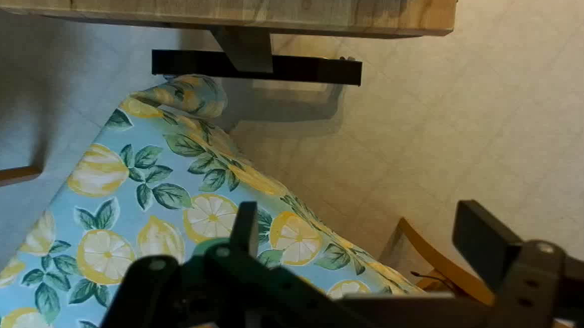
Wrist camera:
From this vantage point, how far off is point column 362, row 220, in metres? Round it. 1.25 metres
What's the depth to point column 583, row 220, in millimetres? 1265 millimetres
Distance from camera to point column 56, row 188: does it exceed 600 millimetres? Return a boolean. true
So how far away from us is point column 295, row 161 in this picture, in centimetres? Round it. 122 centimetres
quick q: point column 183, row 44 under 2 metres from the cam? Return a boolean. true
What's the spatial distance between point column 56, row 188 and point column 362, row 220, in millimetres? 1008 millimetres
